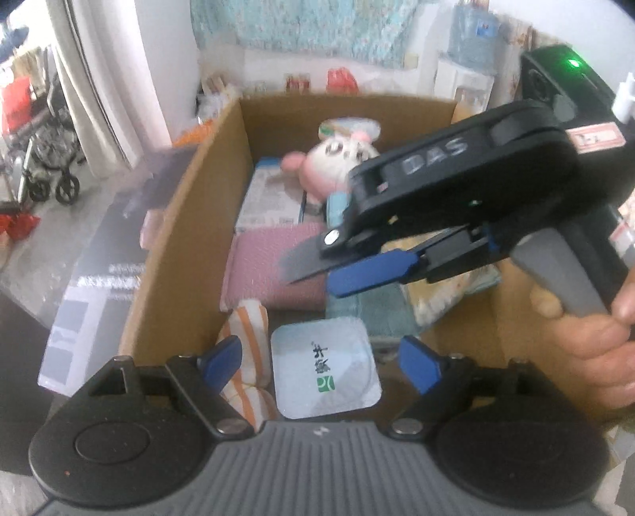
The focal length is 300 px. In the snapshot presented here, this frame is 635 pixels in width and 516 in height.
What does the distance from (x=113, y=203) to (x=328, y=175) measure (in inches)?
16.76

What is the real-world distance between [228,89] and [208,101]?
5.89 inches

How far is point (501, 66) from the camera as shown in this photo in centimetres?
119.6

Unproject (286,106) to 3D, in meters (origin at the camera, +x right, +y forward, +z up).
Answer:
(-0.046, 0.351, 0.209)

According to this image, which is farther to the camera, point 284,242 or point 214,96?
point 214,96

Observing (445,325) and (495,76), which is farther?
(495,76)

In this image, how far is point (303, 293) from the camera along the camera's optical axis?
9.68 inches

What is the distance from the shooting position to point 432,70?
56.51 inches

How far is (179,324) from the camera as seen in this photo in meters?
0.179

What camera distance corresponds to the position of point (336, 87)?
147.3 cm

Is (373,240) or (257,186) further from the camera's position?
(257,186)

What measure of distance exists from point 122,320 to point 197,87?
5.531ft

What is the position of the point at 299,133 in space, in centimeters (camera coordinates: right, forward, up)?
(-3.0, 37.5, 17.9)

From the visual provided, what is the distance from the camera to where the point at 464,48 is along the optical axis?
1.155m

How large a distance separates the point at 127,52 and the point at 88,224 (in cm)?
84.6

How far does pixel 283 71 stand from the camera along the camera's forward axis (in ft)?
5.054

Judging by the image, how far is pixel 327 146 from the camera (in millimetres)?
314
